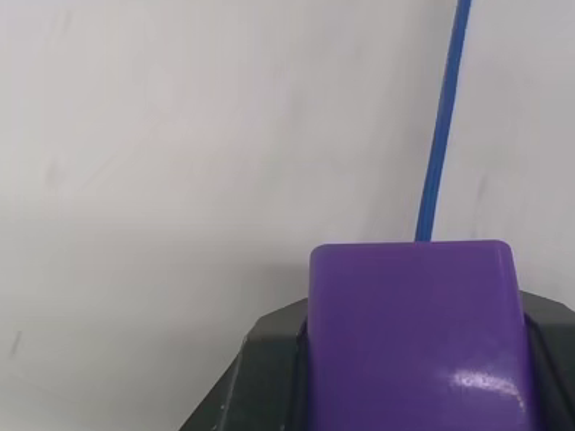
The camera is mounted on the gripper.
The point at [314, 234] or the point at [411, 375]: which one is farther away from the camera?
point at [314, 234]
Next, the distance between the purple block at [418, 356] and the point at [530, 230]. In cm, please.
4.8
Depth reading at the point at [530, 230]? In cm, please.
10.7
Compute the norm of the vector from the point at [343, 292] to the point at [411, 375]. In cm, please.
1.5
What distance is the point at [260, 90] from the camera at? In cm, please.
13.0
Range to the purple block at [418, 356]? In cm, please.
7.3
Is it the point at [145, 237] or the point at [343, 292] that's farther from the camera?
point at [145, 237]
